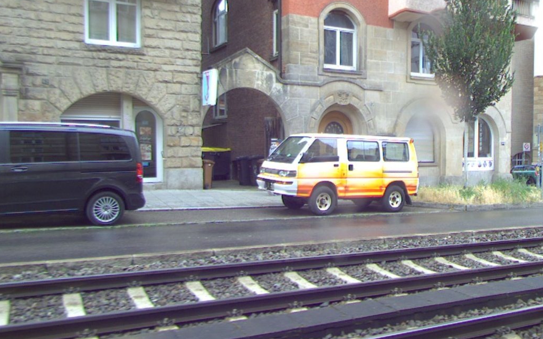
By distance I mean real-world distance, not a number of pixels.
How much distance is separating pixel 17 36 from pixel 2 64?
823 mm

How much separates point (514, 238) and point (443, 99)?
26.8 ft

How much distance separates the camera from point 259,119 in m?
19.5

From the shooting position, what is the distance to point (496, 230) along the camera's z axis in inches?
379

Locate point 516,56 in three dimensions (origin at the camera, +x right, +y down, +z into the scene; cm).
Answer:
(2081, -921, 4200)

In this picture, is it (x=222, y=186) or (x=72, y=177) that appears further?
(x=222, y=186)

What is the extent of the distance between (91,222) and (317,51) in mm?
10007

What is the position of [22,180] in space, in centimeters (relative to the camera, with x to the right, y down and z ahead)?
(-442, 19, 992)

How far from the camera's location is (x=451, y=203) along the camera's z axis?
14572 mm

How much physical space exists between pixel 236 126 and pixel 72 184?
1177cm

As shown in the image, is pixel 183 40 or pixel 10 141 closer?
pixel 10 141

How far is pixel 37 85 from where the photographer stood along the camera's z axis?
47.0 ft

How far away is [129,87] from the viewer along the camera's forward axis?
50.0 feet

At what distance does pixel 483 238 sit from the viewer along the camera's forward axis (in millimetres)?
9328

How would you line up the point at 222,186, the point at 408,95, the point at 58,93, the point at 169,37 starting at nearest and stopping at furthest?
the point at 58,93
the point at 169,37
the point at 222,186
the point at 408,95

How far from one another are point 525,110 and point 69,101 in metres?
39.1

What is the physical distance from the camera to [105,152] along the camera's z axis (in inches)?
413

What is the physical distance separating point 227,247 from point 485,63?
1110 cm

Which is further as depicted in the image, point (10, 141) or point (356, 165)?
point (356, 165)

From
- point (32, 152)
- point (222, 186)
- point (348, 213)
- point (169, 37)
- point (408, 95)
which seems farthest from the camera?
point (408, 95)

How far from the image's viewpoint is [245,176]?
19.2m

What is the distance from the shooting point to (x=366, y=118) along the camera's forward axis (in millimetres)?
18660

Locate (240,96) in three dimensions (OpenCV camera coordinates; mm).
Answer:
(-1182, -2825, 21035)
